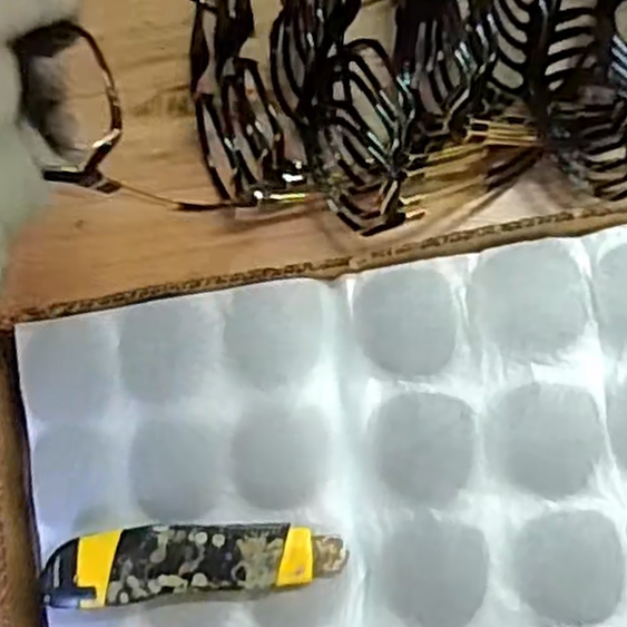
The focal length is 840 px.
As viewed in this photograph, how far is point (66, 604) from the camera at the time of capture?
0.434 m

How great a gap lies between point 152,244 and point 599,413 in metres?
0.285

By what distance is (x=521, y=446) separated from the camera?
0.433m

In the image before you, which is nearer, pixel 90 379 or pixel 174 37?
pixel 90 379

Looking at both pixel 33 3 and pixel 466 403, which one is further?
pixel 466 403

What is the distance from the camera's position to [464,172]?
1.652ft

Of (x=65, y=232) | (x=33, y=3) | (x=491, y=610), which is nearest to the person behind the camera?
(x=33, y=3)

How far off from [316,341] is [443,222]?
0.108m

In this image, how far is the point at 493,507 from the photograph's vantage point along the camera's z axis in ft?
1.418

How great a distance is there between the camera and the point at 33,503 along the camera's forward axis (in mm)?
462

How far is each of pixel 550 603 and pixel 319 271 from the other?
0.703 feet

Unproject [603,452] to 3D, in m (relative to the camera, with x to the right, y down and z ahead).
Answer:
(0.149, 0.072, 0.430)

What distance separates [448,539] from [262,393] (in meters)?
0.126

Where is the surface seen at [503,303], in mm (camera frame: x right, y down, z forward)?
(100, -4, 449)

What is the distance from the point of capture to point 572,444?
0.432 m

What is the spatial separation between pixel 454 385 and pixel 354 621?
0.139m

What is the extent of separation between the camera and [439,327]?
1.487 feet

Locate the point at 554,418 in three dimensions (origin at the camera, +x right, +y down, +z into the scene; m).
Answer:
(0.124, 0.055, 0.434)

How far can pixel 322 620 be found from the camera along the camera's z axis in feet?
1.430

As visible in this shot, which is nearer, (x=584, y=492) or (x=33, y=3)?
(x=33, y=3)

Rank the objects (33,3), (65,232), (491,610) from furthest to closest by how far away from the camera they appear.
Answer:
(65,232), (491,610), (33,3)

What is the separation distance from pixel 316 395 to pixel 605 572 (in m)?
0.175

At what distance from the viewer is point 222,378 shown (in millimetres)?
454
